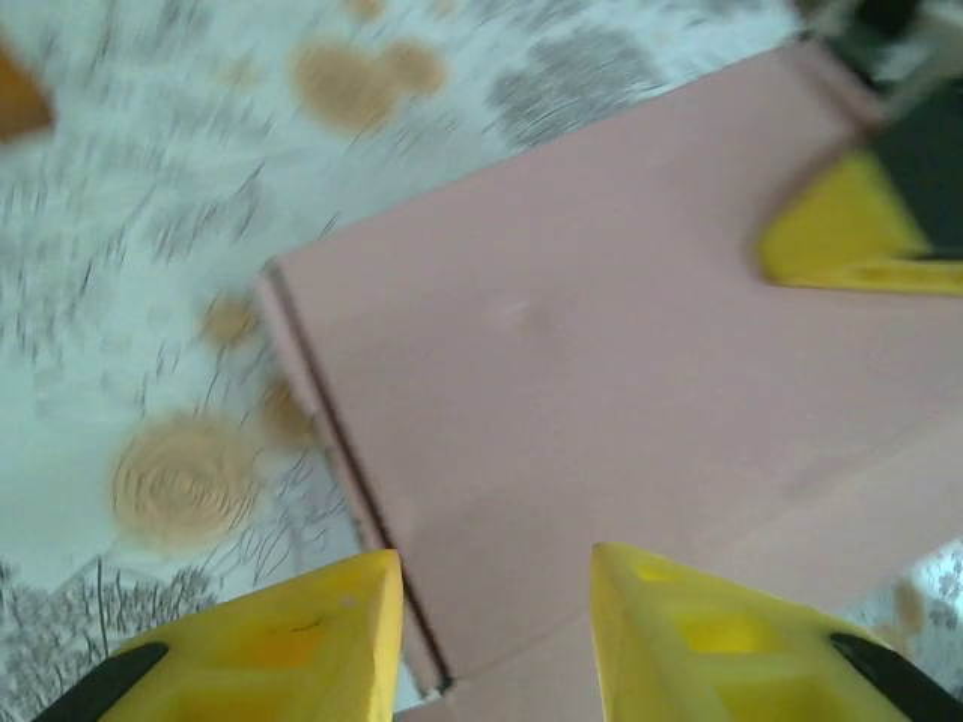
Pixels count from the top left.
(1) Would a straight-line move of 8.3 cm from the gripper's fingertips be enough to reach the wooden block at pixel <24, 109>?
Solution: no
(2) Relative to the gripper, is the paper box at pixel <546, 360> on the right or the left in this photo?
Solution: right
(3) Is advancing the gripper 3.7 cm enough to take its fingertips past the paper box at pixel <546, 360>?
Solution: no
